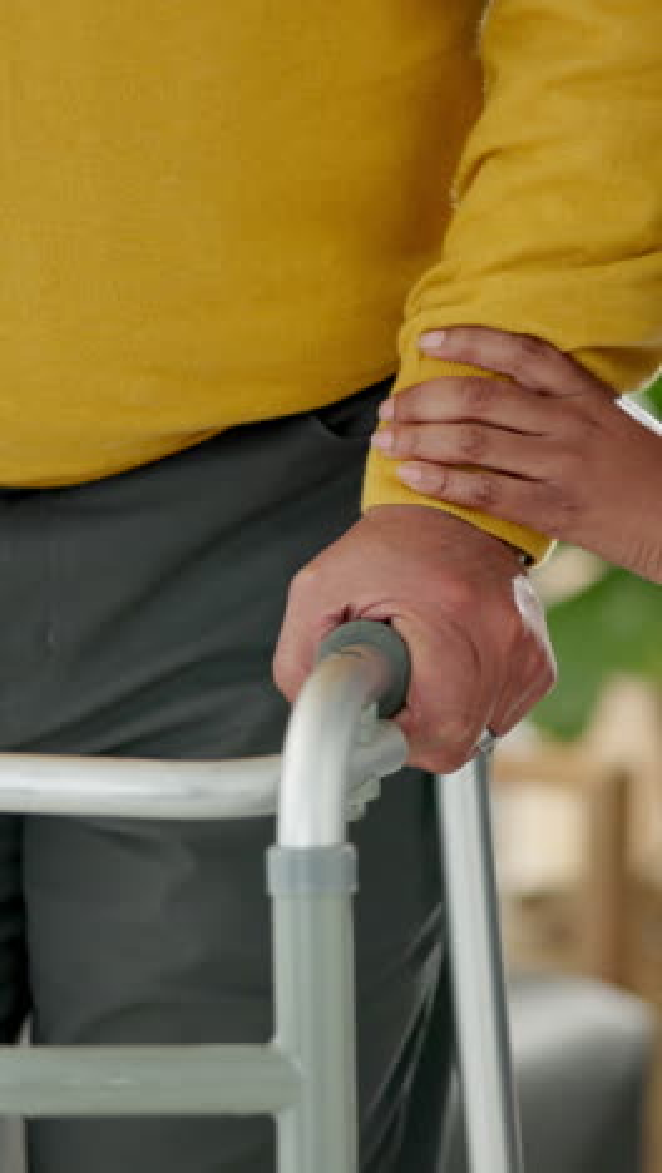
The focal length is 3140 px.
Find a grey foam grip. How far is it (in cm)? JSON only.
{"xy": [387, 647], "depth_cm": 118.8}
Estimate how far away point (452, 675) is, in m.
1.205
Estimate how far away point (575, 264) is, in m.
1.282
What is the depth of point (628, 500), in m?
1.325
